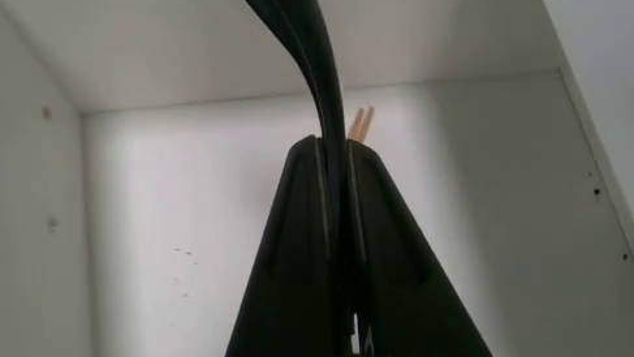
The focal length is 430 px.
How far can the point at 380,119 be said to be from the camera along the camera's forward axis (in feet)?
1.076

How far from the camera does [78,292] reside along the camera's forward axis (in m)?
0.246

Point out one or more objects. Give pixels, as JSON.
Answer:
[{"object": "black spoon", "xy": [300, 22]}]

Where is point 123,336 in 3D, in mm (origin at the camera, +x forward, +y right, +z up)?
(263, -121, -99)

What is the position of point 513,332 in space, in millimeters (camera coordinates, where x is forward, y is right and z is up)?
(298, 134, -105)

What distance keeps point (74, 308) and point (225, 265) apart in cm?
9.0

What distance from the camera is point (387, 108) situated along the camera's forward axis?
1.088ft

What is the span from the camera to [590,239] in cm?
32.8

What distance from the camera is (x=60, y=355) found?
211 millimetres

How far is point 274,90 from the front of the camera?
0.308m

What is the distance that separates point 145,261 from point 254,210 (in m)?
0.078

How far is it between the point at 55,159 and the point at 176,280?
0.104 m

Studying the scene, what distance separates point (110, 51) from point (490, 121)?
28.2cm

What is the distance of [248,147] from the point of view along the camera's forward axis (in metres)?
0.298

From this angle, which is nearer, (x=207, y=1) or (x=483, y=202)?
(x=207, y=1)

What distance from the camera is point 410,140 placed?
32.8 cm

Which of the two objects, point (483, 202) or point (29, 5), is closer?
point (29, 5)
